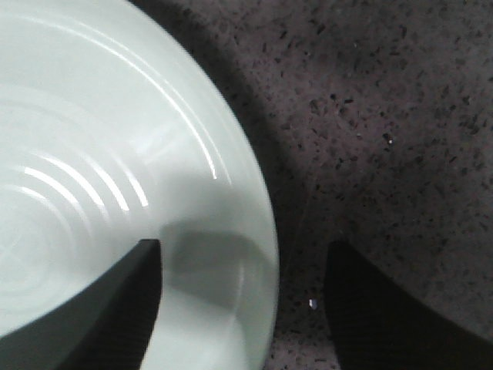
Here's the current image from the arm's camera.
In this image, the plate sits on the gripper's left.
